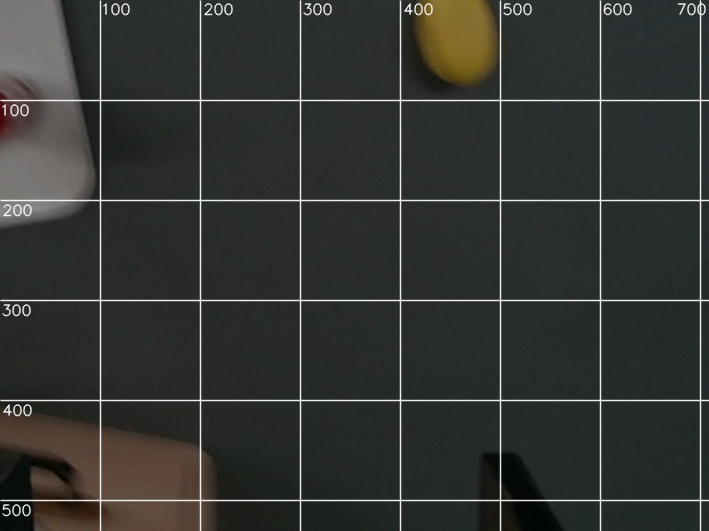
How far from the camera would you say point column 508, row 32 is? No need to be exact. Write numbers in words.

Six hundred thirteen millimetres.

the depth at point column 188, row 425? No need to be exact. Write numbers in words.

Six hundred forty-nine millimetres.

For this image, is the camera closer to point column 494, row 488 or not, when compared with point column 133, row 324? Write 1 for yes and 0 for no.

1

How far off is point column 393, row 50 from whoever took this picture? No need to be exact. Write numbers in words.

Five hundred ninety-nine millimetres.

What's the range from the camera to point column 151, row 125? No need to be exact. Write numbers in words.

Five hundred seventy-eight millimetres.

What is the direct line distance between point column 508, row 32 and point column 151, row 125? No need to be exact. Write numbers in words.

Two hundred ninety-six millimetres.

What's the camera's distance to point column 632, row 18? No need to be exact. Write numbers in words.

Six hundred thirty millimetres.

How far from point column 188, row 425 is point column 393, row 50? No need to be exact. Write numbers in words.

Three hundred fifty-six millimetres.

